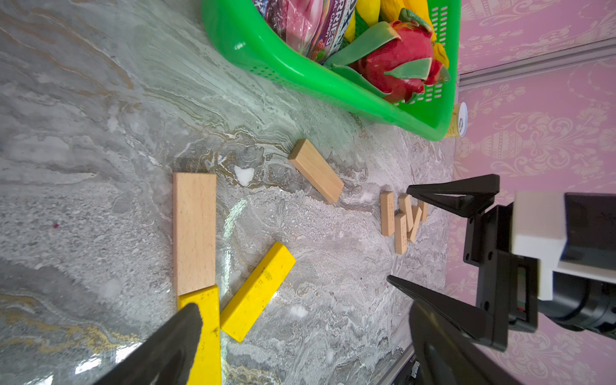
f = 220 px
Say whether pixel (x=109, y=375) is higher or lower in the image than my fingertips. Lower
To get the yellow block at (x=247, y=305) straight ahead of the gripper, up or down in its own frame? Down
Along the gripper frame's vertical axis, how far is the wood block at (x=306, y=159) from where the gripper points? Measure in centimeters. 0.4 centimetres up
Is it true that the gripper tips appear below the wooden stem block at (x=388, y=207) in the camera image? Yes
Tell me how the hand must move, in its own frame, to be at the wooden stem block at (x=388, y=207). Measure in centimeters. 15.0 centimetres right, 11.6 centimetres down, 27.2 centimetres forward
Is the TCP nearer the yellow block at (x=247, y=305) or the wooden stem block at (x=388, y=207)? The yellow block
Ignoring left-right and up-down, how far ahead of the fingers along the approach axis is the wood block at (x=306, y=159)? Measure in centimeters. 17.3 centimetres
